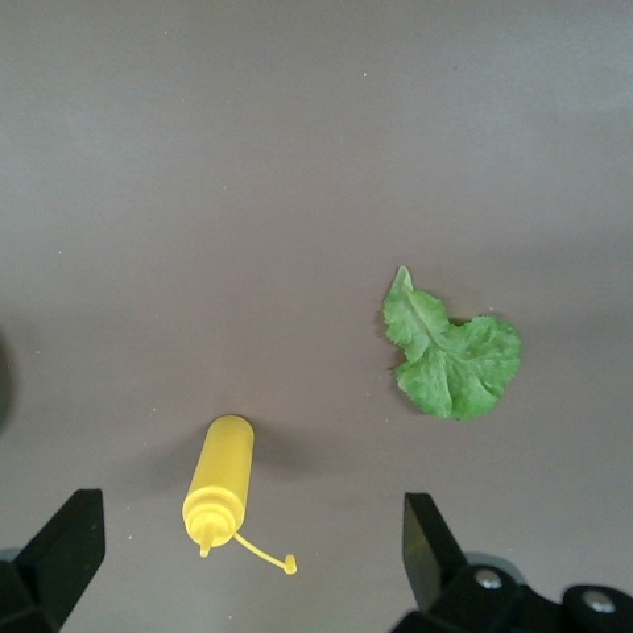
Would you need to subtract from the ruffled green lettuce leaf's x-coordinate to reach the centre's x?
yes
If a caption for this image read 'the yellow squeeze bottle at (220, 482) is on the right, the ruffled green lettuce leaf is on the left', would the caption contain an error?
yes
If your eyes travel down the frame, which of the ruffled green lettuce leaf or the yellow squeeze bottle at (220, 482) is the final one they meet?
the yellow squeeze bottle
